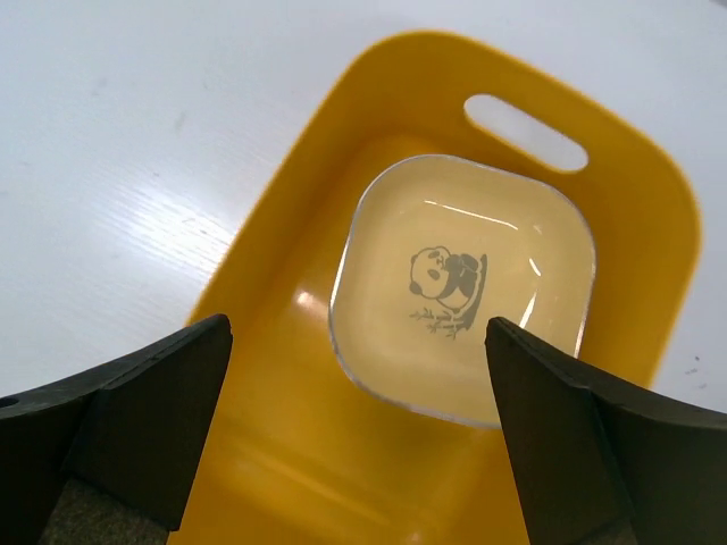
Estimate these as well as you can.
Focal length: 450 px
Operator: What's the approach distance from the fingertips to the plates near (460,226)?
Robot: I'd say 128 millimetres.
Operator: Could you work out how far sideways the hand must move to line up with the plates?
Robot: About 62 millimetres right, I think.
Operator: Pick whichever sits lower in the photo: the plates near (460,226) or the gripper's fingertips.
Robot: In the photo, the gripper's fingertips appear lower than the plates near (460,226).
